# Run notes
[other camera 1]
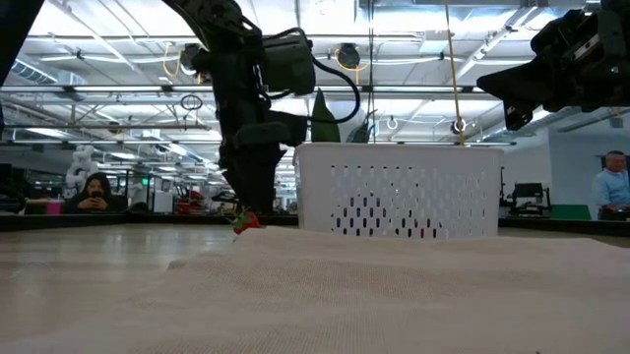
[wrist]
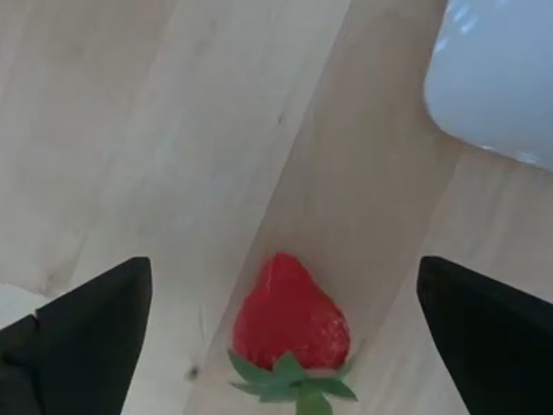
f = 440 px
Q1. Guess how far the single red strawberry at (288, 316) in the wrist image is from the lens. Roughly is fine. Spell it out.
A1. Eleven centimetres

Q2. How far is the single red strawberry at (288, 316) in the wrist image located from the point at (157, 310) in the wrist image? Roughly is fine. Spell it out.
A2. Five centimetres

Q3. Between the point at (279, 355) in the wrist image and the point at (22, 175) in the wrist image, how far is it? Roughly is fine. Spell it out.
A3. Nine centimetres

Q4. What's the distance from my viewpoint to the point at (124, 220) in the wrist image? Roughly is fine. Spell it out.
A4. Thirteen centimetres

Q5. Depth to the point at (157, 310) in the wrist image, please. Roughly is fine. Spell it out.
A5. Fourteen centimetres

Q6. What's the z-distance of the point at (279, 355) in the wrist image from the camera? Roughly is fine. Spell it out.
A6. Eleven centimetres

